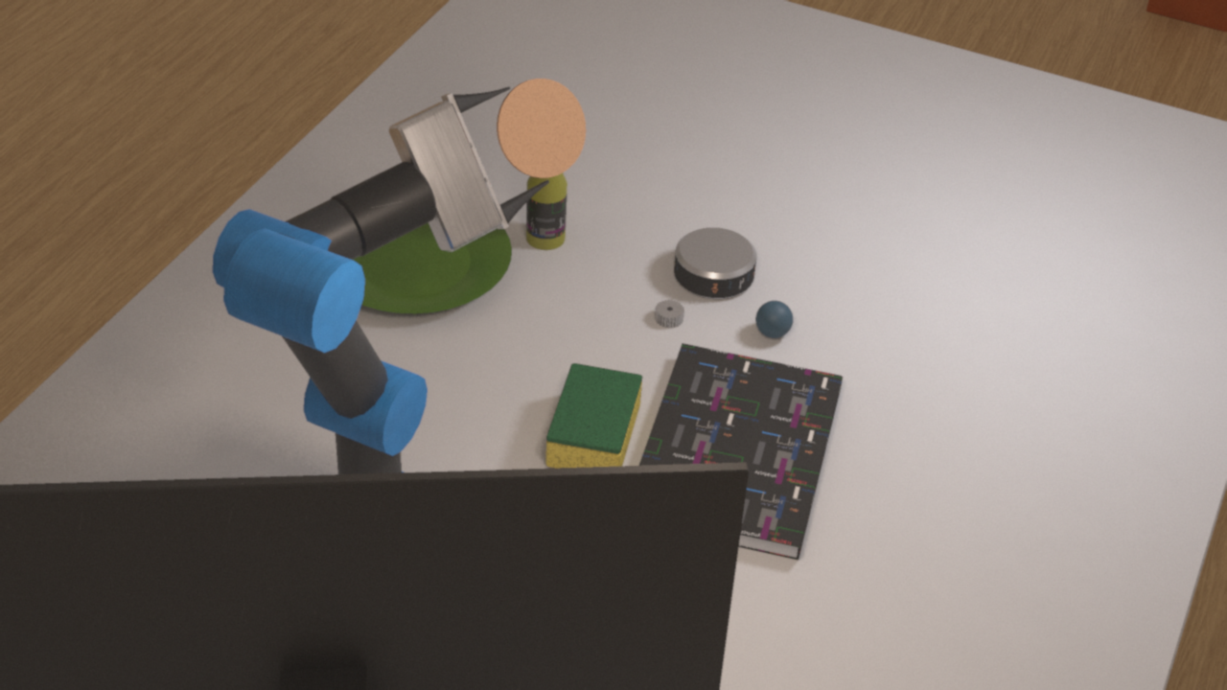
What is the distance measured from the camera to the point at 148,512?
108.7 centimetres

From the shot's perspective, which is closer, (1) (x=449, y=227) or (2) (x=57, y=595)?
(2) (x=57, y=595)

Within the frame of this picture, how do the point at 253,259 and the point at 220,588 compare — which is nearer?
the point at 220,588

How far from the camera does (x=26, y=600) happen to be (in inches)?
44.41

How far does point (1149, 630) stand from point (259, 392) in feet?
2.793

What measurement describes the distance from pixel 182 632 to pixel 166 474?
0.565 meters

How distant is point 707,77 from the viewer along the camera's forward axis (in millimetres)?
2246

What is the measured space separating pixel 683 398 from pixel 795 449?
0.122 metres

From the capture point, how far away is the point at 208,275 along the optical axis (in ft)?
6.302

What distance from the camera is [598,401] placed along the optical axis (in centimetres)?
174.8

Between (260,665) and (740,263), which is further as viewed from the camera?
(740,263)

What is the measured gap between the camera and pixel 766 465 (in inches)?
67.90

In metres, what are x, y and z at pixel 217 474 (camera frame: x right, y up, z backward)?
(-0.364, -0.119, -1.706)

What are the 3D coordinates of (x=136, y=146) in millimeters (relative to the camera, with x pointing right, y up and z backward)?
(-934, 390, -3640)

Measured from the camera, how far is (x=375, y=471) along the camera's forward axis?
1.584 meters

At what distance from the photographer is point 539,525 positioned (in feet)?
3.689

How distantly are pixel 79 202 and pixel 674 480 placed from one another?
8.622ft
